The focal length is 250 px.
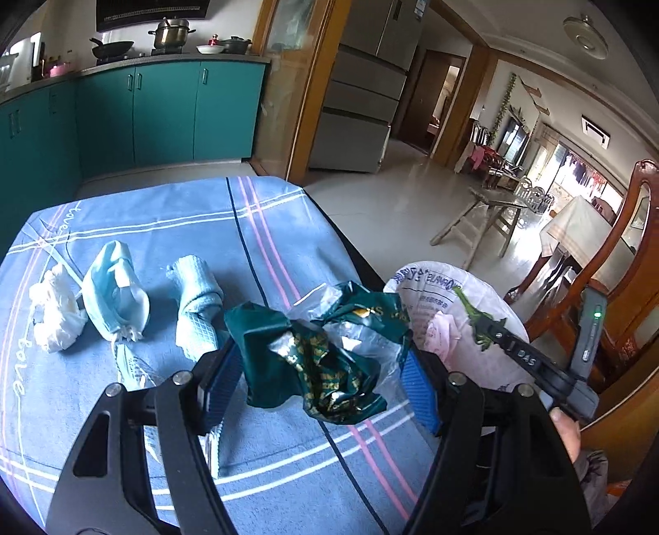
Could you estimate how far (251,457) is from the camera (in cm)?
13.3

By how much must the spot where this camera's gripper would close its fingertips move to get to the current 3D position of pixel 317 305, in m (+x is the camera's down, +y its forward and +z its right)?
(-0.016, -0.018, -0.001)

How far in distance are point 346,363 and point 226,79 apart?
5.620 ft

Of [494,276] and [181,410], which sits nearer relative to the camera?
[181,410]

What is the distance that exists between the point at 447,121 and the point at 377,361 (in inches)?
175.84

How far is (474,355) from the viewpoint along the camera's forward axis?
39.3cm

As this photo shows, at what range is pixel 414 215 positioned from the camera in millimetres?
1694

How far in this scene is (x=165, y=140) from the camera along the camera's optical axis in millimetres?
1256

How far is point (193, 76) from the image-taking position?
1.061m

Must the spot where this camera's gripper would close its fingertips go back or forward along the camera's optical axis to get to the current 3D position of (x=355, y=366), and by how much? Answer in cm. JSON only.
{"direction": "back", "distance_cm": 3.8}

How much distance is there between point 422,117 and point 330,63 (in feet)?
13.066

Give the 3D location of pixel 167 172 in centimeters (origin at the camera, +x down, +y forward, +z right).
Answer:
(-60.1, 135.6, -99.3)

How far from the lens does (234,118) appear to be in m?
1.405

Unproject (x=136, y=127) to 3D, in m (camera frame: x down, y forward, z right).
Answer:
(-0.846, 1.084, -1.125)

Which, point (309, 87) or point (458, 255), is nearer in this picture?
point (309, 87)

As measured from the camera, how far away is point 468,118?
2.985 m

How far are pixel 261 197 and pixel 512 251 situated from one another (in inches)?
91.93

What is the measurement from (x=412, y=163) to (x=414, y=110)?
1.910 m

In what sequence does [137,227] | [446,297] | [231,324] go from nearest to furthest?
[231,324]
[137,227]
[446,297]

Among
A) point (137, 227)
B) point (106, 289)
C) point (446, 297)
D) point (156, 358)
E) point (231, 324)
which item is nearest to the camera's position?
point (231, 324)

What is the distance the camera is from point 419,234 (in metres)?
1.493

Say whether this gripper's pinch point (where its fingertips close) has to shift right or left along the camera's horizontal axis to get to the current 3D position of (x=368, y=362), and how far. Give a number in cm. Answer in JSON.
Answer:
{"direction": "right", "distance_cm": 1.9}

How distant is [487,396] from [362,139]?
2.025 m

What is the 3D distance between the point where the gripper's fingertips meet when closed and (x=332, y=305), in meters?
0.028

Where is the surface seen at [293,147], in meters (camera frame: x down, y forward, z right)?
(-0.566, 1.128, -0.127)

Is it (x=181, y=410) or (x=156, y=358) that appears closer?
(x=181, y=410)

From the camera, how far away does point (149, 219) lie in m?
0.289
